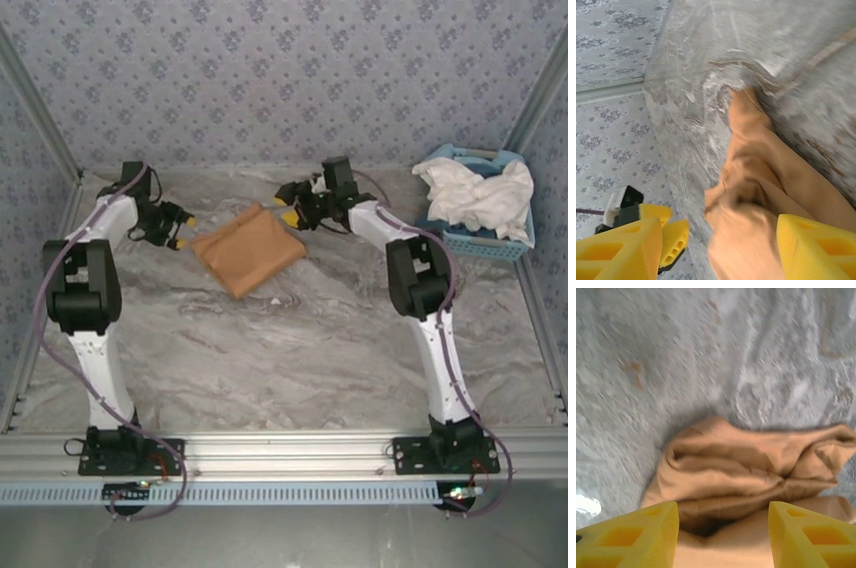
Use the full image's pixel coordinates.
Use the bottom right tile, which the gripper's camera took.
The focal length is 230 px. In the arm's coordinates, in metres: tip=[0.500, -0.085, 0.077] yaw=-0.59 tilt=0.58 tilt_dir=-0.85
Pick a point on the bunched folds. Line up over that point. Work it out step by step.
Bunched folds: pixel (758, 469)
Going straight down, the gripper lands at: (680, 456)
Gap right in the image ≈ 0.064 m
Gap up in the image ≈ -0.047 m
Image right, in the arm's axes = (cos(yaw), sin(yaw)) = (cos(-0.59), sin(-0.59)) = (0.831, -0.556)
Image up, in the arm's axes = (-sin(yaw), cos(yaw)) = (0.556, 0.831)
Move = gap right × image right + gap up × image up = 0.064 × (0.831, -0.556) + (-0.047) × (0.556, 0.831) = (0.027, -0.075) m
Target = tip + move = (0.500, -0.085) + (0.027, -0.075) = (0.527, -0.160) m
Length of the move = √(0.027² + (-0.075)²) = 0.080 m
Lined up already (within 0.02 m)? 0.080 ≥ 0.02, so no
